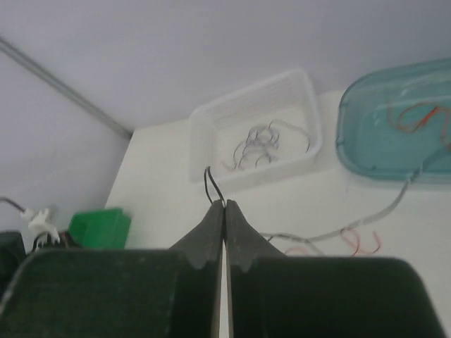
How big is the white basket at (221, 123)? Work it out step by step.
True size ~ 34.6 cm
Edges: (190, 149), (319, 116)
Apparent size = sqrt((319 - 190)**2 + (149 - 116)**2) = 133 px
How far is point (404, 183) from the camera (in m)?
0.546
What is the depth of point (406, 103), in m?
0.617
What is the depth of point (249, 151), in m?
0.770
